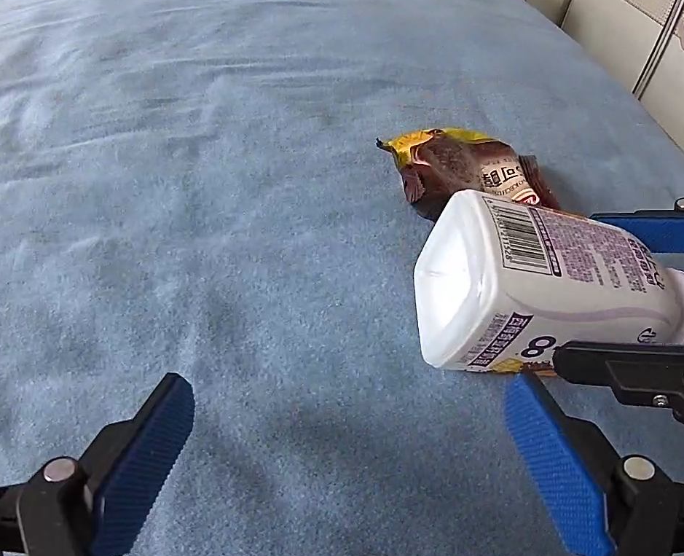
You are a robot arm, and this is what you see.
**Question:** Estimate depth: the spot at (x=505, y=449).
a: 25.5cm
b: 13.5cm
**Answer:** b

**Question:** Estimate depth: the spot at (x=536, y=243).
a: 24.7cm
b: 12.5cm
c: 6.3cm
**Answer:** b

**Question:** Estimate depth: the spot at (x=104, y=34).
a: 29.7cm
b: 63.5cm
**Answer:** a

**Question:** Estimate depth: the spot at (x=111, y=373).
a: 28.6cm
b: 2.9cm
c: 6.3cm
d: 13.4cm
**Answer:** d

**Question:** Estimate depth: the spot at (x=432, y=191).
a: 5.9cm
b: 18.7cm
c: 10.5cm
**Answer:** b

